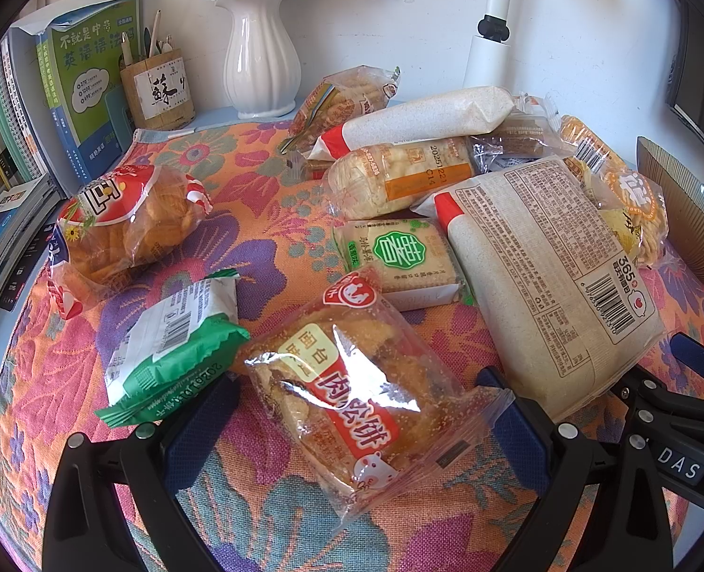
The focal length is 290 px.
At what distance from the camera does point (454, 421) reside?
2.73 inches

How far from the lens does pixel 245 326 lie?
124 mm

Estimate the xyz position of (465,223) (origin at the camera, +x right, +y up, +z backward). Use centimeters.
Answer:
(5.3, 2.9, -12.6)

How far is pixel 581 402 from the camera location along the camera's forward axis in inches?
3.32

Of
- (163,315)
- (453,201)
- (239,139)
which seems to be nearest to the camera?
(163,315)

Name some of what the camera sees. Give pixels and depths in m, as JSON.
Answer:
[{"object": "green round logo", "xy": [400, 257], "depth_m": 0.127}]

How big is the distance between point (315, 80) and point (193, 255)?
0.332 metres

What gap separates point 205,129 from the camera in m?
0.264

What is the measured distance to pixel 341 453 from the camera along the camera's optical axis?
2.76 inches

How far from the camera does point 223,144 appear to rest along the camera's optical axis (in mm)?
236

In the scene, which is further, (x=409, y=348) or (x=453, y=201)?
(x=453, y=201)

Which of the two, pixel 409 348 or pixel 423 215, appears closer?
pixel 409 348

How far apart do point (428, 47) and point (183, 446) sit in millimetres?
453

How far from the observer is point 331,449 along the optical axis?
0.071 m

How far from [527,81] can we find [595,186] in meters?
0.268

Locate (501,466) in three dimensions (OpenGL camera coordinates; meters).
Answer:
(0.058, -0.070, -0.086)

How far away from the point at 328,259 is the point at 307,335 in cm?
7.1

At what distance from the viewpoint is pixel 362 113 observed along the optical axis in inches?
7.02
